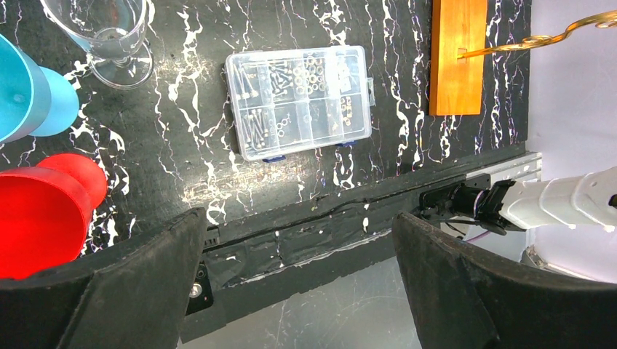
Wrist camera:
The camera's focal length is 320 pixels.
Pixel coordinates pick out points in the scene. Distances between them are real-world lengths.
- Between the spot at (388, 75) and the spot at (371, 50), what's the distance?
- Around 5.4 centimeters
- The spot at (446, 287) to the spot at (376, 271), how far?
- Around 52.1 centimeters
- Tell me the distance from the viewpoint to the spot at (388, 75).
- Around 53.2 centimeters
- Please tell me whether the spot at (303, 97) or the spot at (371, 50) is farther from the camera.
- The spot at (371, 50)
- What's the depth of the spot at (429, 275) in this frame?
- Around 10.6 centimeters
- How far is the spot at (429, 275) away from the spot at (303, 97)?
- Around 35.5 centimeters
